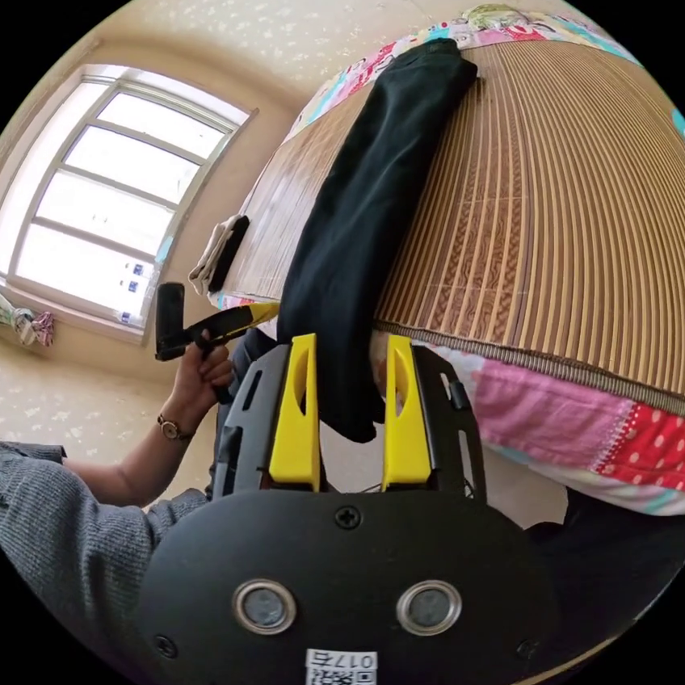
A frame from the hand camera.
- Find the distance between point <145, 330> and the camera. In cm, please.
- 127.5cm
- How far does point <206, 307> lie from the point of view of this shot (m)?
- 1.537m
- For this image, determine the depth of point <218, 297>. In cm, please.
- 82.7cm
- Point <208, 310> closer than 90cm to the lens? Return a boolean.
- false
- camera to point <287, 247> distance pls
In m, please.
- 0.440m
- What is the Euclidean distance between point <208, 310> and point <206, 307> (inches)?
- 1.2in
